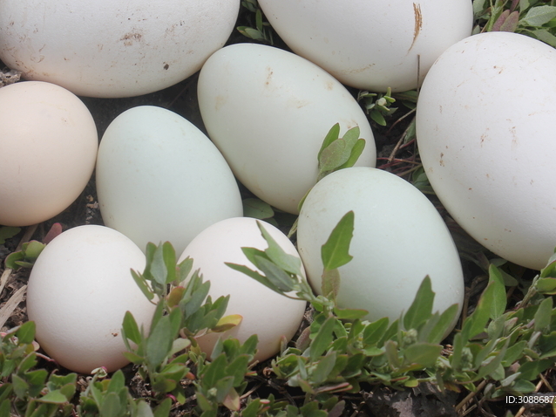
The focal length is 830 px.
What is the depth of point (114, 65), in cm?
34.0
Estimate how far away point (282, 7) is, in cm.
34.9
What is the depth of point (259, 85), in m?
0.34
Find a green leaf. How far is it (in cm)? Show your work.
Pixel: (338, 243)
Edge pixels: (328, 270), (351, 210)
Size in pixels = sqrt((351 - 328)**2 + (270 - 210)**2) = 64 px
Real size ~ 2.0 cm
Distance from the camera = focal length * real size / size in pixels = 830 * 2.0 / 64 = 25.9 cm
